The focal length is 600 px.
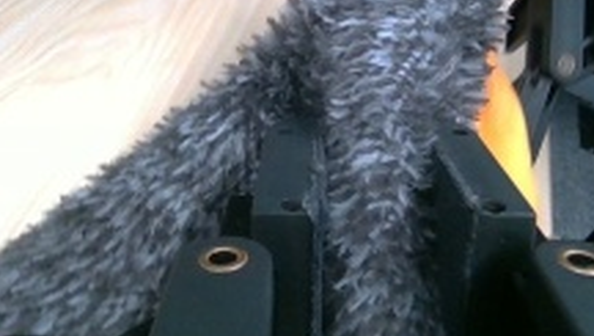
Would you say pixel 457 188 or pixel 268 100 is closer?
pixel 457 188

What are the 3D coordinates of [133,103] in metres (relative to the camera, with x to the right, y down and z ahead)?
(-0.074, -0.030, 0.272)

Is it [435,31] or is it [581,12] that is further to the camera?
[581,12]

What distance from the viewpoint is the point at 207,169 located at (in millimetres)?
106

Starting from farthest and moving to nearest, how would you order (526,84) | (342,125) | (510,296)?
(526,84)
(342,125)
(510,296)

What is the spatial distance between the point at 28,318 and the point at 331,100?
60mm

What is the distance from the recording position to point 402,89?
102 millimetres

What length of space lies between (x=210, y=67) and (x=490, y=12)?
20.1 cm

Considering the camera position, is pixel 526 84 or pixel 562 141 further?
pixel 562 141

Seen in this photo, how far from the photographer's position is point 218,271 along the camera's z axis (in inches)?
2.75

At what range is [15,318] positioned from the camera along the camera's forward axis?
3.76 inches

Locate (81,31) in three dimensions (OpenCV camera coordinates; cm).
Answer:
(-10.5, -6.7, 28.9)

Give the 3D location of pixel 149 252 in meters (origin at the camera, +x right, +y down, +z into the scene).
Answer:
(-0.024, 0.013, 0.099)

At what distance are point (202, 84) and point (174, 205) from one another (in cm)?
19.7

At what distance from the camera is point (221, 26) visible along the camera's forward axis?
0.321 m

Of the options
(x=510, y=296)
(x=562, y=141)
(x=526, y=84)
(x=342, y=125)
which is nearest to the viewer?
(x=510, y=296)

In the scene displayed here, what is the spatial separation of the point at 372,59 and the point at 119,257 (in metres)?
0.055

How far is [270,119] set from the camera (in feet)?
0.362

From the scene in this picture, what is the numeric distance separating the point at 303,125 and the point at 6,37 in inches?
8.70

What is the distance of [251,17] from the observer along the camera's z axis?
0.334m

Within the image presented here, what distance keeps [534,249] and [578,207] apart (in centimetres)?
137.9

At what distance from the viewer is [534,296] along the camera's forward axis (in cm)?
7.0

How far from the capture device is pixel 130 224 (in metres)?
0.100
